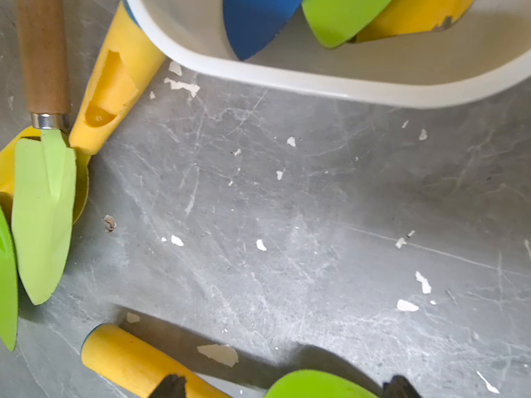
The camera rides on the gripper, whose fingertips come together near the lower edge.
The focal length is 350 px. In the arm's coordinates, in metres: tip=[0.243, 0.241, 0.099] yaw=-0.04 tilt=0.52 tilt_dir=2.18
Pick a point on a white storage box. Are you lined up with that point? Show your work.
White storage box: pixel (363, 81)
Going straight down, the gripper lands at: (332, 288)
Offset right in the image ≈ 0.019 m
Offset up in the image ≈ 0.082 m
Image right, in the arm's axes = (cos(yaw), sin(yaw)) = (cos(-0.04), sin(-0.04)) = (0.999, -0.040)
Image up, in the arm's axes = (-sin(yaw), cos(yaw)) = (0.040, 0.999)
Move = offset right × image right + offset up × image up = 0.019 × (0.999, -0.040) + 0.082 × (0.040, 0.999) = (0.022, 0.081) m
New position = tip + move = (0.243, 0.241) + (0.022, 0.081) = (0.265, 0.322) m
Length of the move = √(0.022² + 0.081²) = 0.084 m
Lined up (within 0.02 m)? 0.084 ≥ 0.02, so no
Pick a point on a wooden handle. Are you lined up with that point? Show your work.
Wooden handle: pixel (42, 38)
Going straight down, the gripper lands at: (332, 288)
Offset right in the image ≈ -0.160 m
Offset up in the image ≈ 0.125 m
Image right, in the arm's axes = (cos(yaw), sin(yaw)) = (cos(-0.04), sin(-0.04)) = (0.999, -0.040)
Image up, in the arm's axes = (-sin(yaw), cos(yaw)) = (0.040, 0.999)
Move = offset right × image right + offset up × image up = -0.160 × (0.999, -0.040) + 0.125 × (0.040, 0.999) = (-0.155, 0.131) m
New position = tip + move = (0.243, 0.241) + (-0.155, 0.131) = (0.088, 0.372) m
Length of the move = √((-0.155)² + 0.131²) = 0.203 m
Lined up (within 0.02 m)? 0.203 ≥ 0.02, so no
